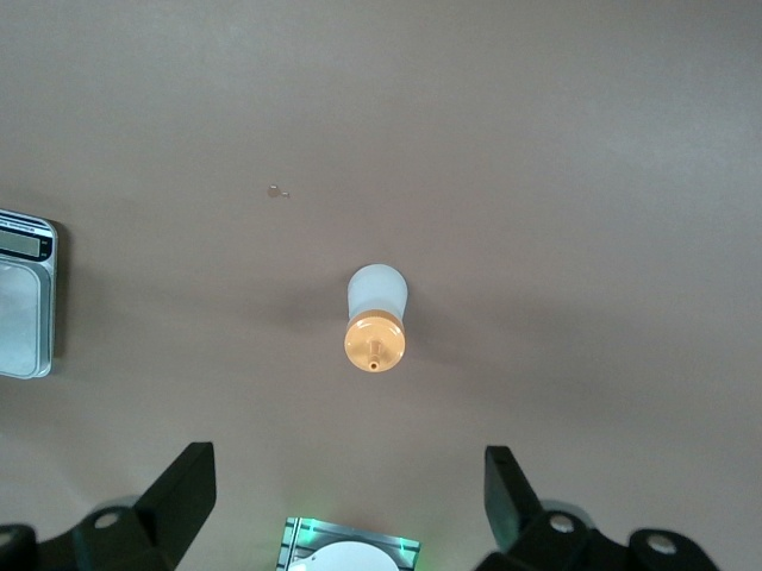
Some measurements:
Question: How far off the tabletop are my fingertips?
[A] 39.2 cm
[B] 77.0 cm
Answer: A

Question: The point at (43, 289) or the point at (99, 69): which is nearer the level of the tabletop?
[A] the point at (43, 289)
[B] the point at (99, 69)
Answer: B

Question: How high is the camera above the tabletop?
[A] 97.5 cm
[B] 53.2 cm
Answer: B

